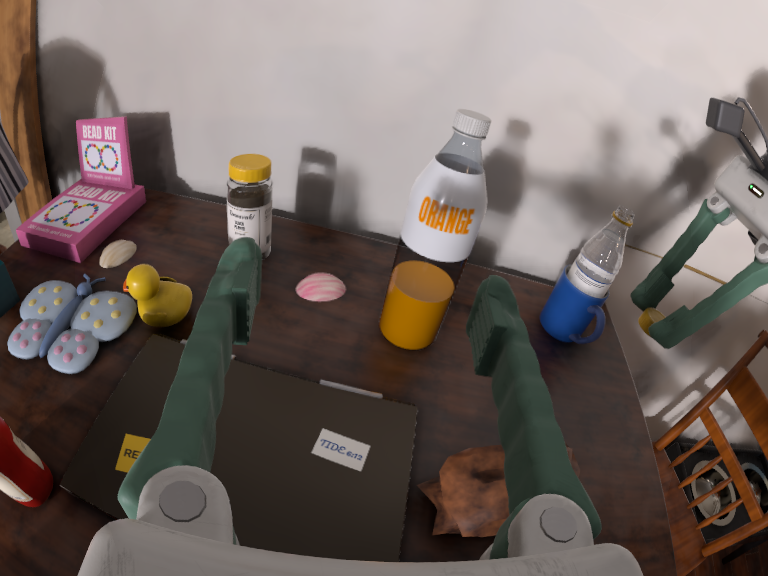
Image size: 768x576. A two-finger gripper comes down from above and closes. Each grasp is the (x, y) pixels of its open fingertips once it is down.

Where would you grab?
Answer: [[118, 308], [167, 273]]

